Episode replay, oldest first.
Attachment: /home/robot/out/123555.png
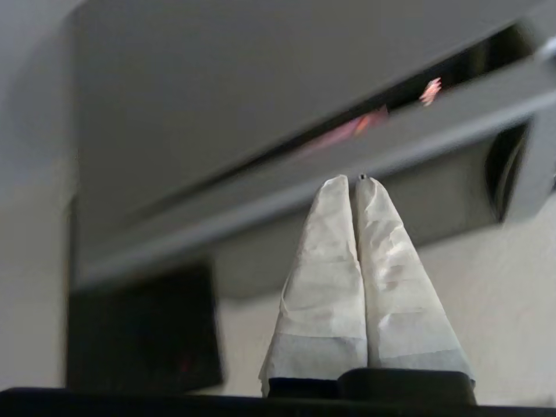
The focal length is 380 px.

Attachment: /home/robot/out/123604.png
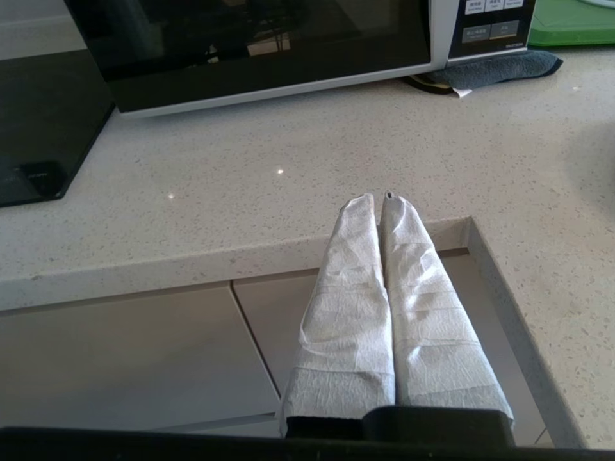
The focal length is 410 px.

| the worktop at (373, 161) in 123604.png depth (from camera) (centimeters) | 39.6 |
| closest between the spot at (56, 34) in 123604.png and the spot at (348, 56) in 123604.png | spot at (348, 56) in 123604.png |
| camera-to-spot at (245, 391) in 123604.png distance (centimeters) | 51.2 |
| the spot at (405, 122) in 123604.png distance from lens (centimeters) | 43.5 |
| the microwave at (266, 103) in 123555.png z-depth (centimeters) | 27.9 |
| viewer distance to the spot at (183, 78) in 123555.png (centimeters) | 33.6 |
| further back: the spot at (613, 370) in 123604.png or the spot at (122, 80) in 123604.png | spot at (122, 80) in 123604.png |
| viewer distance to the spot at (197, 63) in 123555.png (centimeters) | 33.5 |
